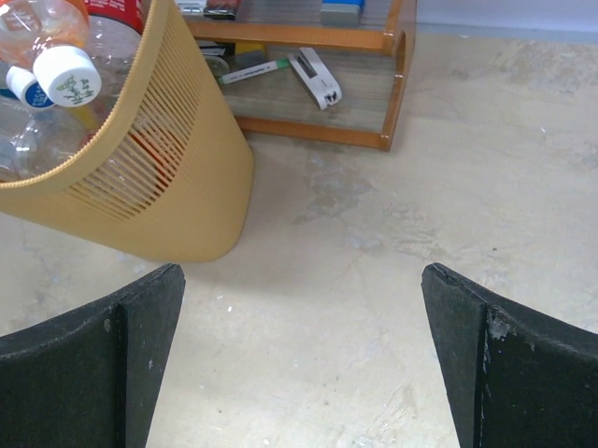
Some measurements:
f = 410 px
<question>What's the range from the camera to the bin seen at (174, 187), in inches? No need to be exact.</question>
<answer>15</answer>
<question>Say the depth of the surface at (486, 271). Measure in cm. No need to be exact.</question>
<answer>47</answer>
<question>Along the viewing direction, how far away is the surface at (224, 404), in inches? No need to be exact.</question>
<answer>19</answer>
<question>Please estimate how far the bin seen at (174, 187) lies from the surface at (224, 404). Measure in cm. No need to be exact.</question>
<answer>28</answer>
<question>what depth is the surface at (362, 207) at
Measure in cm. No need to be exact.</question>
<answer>53</answer>
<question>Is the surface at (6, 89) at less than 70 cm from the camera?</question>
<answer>yes</answer>
